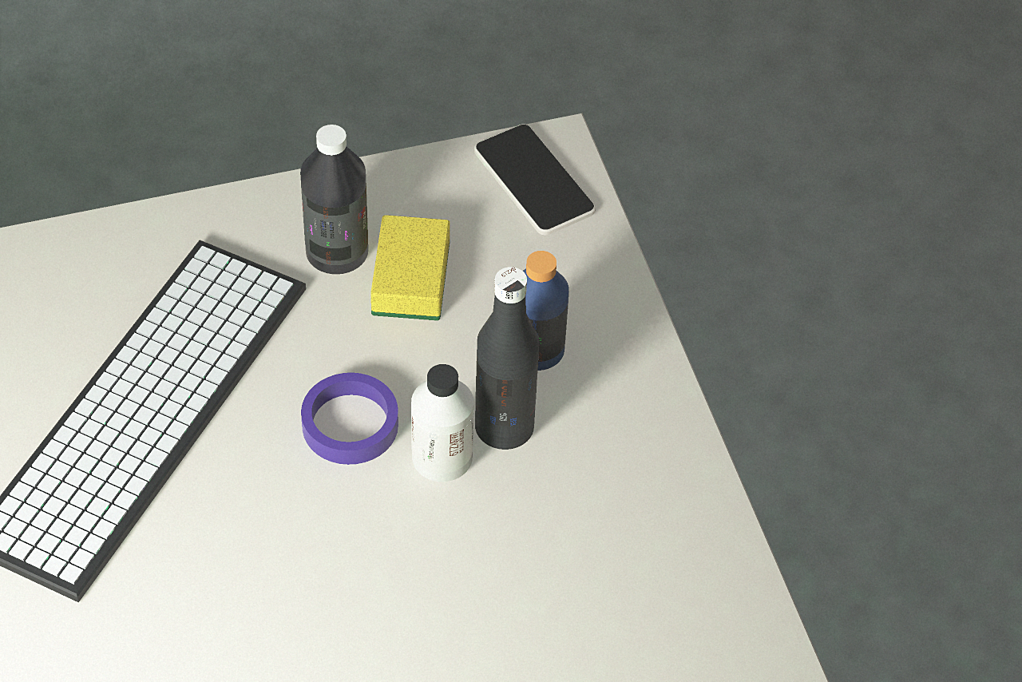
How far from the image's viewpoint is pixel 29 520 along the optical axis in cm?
215.4

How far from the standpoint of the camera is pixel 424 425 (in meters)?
2.150

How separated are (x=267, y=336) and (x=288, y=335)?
0.088 feet

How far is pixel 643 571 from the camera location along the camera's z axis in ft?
7.080

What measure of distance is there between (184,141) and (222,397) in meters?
1.266

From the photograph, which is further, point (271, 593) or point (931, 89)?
point (931, 89)

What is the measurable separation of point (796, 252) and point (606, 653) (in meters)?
1.359

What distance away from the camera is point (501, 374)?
2146 mm

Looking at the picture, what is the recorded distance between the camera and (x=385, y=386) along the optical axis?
7.404ft

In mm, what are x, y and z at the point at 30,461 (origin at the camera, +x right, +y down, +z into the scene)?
(-473, 119, 2200)

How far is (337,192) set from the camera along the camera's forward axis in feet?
7.476

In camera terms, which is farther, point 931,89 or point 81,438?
point 931,89

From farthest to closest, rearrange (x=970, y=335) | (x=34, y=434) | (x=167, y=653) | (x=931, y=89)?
(x=931, y=89) → (x=970, y=335) → (x=34, y=434) → (x=167, y=653)

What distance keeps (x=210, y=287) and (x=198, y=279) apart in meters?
0.016

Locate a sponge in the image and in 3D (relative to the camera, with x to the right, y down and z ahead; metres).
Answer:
[410, 267], at (-0.105, -0.076, 2.339)

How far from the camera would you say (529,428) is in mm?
2236

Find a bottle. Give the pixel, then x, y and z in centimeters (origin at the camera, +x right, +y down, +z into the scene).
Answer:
(442, 426), at (-6.5, 8.2, 214.3)

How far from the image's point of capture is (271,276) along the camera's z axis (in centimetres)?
235.1

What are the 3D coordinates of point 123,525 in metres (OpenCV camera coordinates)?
(-0.374, 0.178, 2.157)
